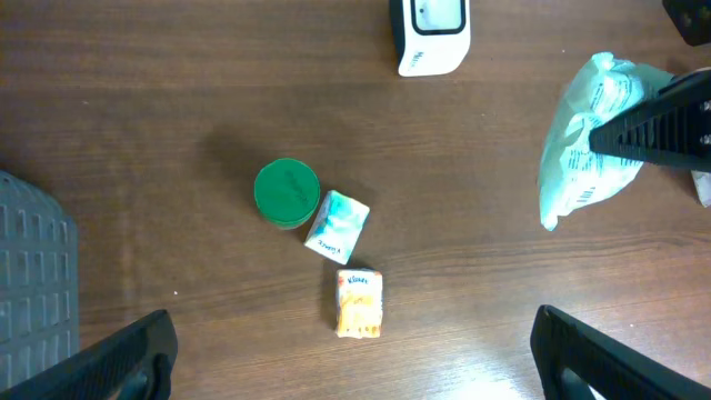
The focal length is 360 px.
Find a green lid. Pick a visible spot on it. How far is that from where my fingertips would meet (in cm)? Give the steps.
Where the fingertips would meet: pixel (352, 328), depth ~ 9.5 cm
Green lid: pixel (287, 190), depth ~ 36.2 cm
Forward = object depth - fingertip depth = 36.2 - 9.5 = 26.7 cm
Right of the fingertips ~ -6.8 cm
Down from the fingertips ~ -4.4 cm
Straight-line distance = sqrt(forward**2 + right**2 + down**2) = sqrt(26.7**2 + (-6.8)**2 + (-4.4)**2) = 27.9 cm
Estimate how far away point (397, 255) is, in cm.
46.0
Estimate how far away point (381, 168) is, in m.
0.474
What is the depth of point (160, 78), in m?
0.435
